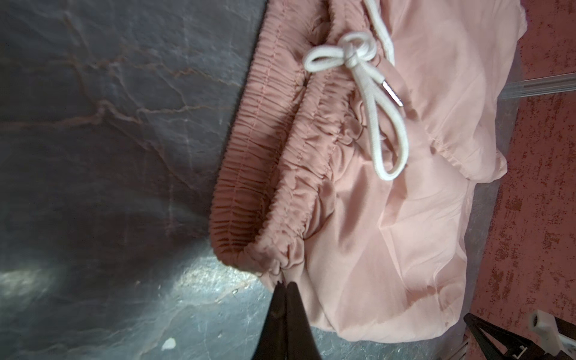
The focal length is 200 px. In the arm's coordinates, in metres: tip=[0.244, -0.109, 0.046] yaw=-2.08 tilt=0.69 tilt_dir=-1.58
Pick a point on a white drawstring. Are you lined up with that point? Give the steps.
White drawstring: pixel (355, 51)
Going straight down, the gripper lands at: (271, 283)
Offset right in the image ~ 0.046 m
Offset up in the image ~ 0.108 m
Image right, in the arm's axes = (cos(yaw), sin(yaw)) = (cos(-2.08), sin(-2.08)) = (-0.487, -0.873)
Image up, in the arm's axes = (-sin(yaw), cos(yaw)) = (0.873, -0.487)
Move = offset right * image right + offset up * image up = 0.046 * (-0.487, -0.873) + 0.108 * (0.873, -0.487) = (0.072, -0.093) m
New position = tip + move = (0.244, -0.109) + (0.072, -0.093) = (0.316, -0.202) m
Length of the move = sqrt(0.072**2 + (-0.093)**2) = 0.118 m
Lined up (within 0.02 m)? 0.118 >= 0.02, so no
